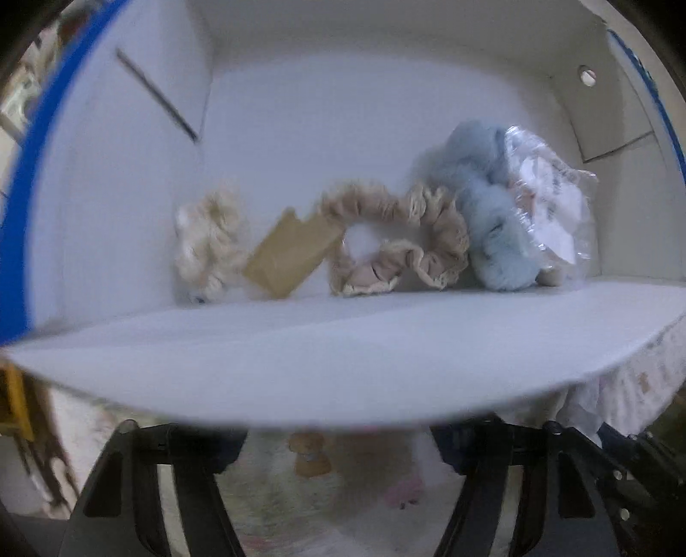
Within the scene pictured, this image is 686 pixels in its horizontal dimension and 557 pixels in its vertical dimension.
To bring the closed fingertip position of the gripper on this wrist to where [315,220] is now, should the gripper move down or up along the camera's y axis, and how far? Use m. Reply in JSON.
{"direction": "up", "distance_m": 0.071}

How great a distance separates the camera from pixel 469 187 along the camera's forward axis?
113mm

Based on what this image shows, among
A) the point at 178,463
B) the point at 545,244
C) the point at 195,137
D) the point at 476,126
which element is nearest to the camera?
the point at 178,463

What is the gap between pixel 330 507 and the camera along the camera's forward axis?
0.105 meters

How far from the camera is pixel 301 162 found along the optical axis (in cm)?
13.7

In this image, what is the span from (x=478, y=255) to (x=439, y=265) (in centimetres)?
2.1

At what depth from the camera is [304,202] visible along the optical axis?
5.37 inches

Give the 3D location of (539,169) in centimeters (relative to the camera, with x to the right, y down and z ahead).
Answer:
(9.2, -5.7, 8.6)

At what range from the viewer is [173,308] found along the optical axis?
10.4cm

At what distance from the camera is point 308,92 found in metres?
0.136

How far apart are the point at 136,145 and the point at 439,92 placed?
186 millimetres

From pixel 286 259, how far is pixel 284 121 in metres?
0.090

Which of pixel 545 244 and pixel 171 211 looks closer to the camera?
pixel 545 244

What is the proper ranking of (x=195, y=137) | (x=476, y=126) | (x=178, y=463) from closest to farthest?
1. (x=178, y=463)
2. (x=476, y=126)
3. (x=195, y=137)

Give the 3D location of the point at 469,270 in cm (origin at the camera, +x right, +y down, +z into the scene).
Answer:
(6.9, -1.1, 12.9)

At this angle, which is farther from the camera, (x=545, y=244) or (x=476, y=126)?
(x=476, y=126)

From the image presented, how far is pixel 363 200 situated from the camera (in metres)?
0.126

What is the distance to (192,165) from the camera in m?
0.131

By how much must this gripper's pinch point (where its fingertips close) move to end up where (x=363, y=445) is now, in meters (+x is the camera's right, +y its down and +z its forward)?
(0.012, 0.042, -0.014)

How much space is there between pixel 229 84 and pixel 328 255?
15.1 cm

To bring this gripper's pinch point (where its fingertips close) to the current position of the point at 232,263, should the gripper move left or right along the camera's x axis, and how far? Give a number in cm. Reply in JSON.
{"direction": "left", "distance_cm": 5.4}

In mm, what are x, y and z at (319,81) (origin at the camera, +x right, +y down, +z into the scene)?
(-14, -141, 135)

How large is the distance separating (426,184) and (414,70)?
0.328 feet

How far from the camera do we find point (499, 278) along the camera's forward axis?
4.09 inches

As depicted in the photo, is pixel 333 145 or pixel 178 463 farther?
pixel 333 145

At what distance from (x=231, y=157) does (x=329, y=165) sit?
61 millimetres

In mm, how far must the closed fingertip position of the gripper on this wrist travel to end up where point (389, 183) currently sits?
99
